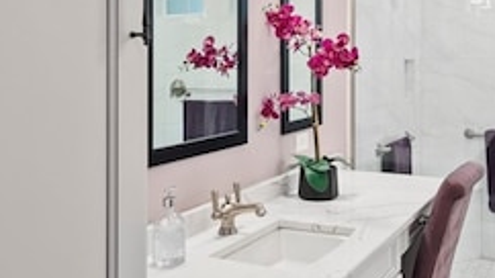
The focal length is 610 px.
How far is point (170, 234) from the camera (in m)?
1.475
